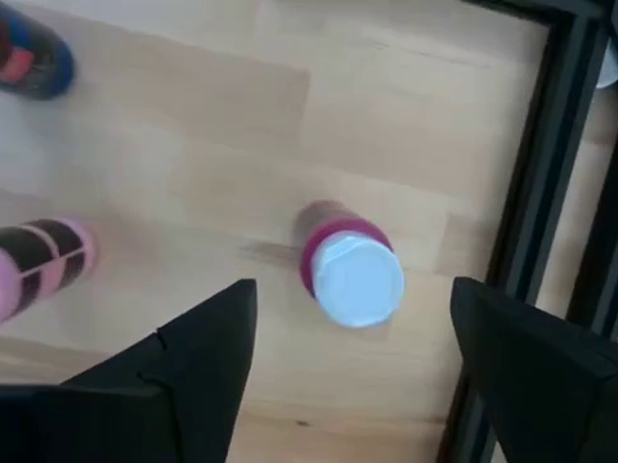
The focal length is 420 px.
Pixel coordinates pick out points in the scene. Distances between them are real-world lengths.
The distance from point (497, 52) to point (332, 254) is 15.9 centimeters.
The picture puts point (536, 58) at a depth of 21.3 centimeters.
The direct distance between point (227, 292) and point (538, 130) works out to 18.6 centimeters.
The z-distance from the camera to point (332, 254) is 12.8 centimeters.
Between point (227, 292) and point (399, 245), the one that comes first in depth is point (227, 292).
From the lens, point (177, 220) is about 21.6 centimeters away.
